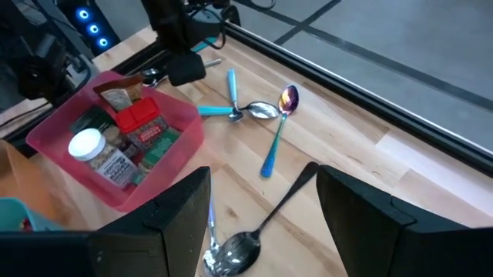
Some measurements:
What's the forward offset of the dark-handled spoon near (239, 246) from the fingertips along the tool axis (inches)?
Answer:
6.0 in
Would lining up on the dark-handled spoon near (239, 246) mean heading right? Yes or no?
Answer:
No
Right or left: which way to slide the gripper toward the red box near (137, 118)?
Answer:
Left
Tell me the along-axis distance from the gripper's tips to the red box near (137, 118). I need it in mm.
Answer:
266 mm
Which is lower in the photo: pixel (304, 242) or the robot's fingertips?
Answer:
Pixel (304, 242)
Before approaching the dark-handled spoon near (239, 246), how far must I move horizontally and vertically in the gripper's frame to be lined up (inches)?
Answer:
0.7 in left; 7.3 in down
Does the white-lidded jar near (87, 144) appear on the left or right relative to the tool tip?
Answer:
Left
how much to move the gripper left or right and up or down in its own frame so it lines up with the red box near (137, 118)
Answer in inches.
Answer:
6.8 in left; 2.0 in down
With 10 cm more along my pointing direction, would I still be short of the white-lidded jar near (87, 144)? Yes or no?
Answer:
Yes
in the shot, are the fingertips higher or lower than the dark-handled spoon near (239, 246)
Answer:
Higher
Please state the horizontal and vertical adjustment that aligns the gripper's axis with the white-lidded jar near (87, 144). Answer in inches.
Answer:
8.6 in left; 2.7 in down
